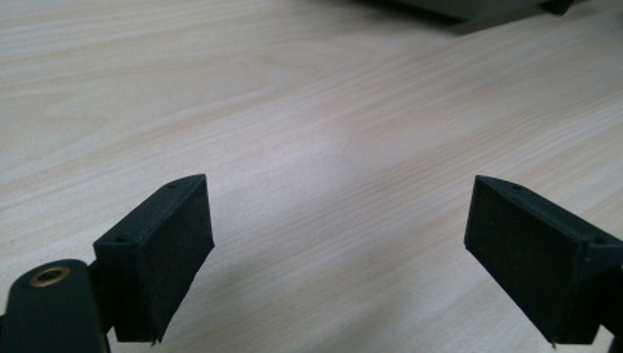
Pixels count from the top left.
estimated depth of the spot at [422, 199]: 14.5 centimeters
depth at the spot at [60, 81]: 15.3 centimeters
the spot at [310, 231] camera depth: 13.1 centimeters
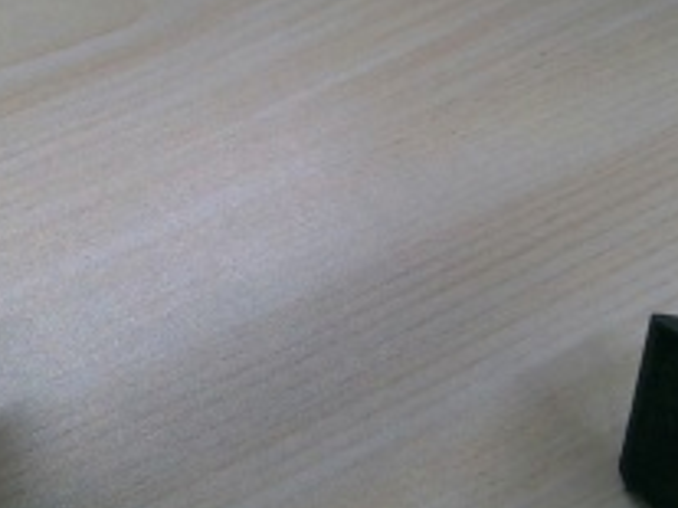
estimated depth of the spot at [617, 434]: 12.3 centimeters
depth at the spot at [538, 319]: 13.0 centimeters
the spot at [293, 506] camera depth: 10.8 centimeters
